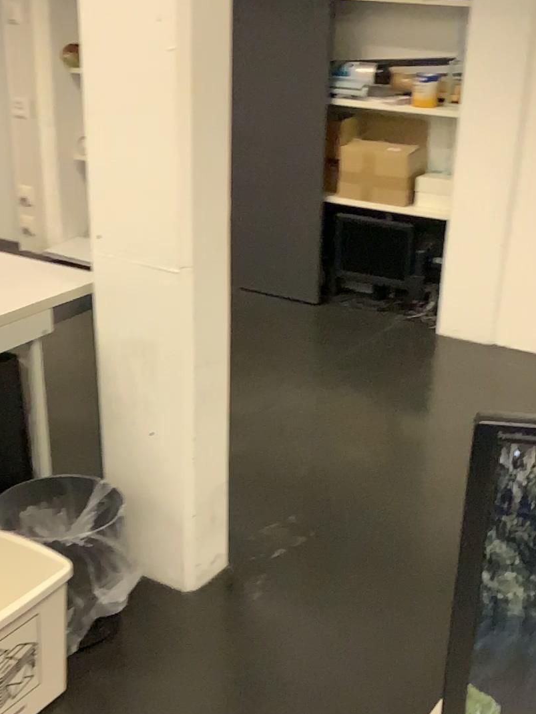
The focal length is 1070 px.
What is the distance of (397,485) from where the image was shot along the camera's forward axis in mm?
3141

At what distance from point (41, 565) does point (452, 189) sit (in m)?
2.52

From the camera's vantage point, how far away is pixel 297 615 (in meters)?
2.52

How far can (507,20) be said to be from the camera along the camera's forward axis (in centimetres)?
388

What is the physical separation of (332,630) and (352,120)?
104 inches

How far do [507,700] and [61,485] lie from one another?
1774 millimetres

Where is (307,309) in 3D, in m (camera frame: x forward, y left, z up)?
(4.68, -0.17, 0.20)

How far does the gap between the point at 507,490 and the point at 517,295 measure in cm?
351

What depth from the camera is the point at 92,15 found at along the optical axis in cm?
216

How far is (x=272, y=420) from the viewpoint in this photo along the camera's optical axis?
3545 millimetres

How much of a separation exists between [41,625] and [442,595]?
3.32 feet

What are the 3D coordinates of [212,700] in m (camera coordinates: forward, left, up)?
(2.22, 0.12, -0.73)

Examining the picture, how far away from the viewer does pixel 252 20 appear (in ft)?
14.8

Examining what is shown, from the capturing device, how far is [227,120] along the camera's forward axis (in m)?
4.39

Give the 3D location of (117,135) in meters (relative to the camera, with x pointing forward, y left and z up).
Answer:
(2.22, 0.31, 0.45)

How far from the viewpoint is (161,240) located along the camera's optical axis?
232 cm

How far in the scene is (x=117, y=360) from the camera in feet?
7.88
